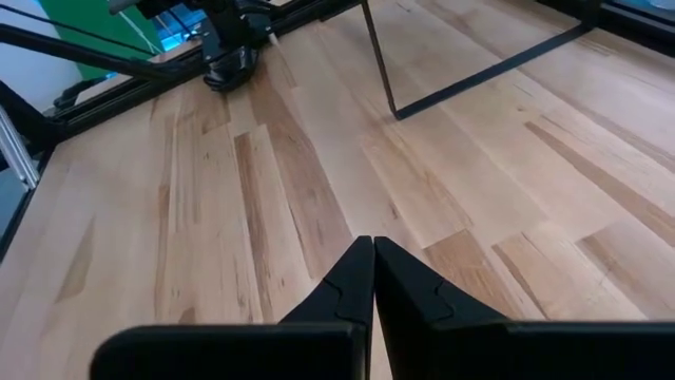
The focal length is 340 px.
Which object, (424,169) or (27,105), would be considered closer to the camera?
(424,169)

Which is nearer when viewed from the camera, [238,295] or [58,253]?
[238,295]

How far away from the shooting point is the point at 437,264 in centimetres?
24.9

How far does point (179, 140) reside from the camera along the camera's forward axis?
1.528 feet

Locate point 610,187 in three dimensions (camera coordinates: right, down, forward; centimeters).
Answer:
(19.2, -0.2, 24.5)

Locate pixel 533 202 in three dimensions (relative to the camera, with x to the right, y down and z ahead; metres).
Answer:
(0.142, 0.009, 0.256)

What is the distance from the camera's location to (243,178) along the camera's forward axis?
37.6cm

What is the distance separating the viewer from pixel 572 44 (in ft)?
1.144

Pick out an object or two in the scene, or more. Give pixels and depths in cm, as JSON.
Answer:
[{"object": "wooden table", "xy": [264, 201], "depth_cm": 34.4}, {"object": "black frame rail", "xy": [116, 90], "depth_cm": 59.4}]

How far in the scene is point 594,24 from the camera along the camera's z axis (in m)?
0.352

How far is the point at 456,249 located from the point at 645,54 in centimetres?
26.3

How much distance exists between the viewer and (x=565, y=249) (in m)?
0.228

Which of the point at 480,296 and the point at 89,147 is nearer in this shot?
the point at 480,296

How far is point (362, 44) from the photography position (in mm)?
479

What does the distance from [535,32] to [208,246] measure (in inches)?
16.41

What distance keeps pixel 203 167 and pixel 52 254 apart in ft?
0.650

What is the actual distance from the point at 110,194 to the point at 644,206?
0.544m

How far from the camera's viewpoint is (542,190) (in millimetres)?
260
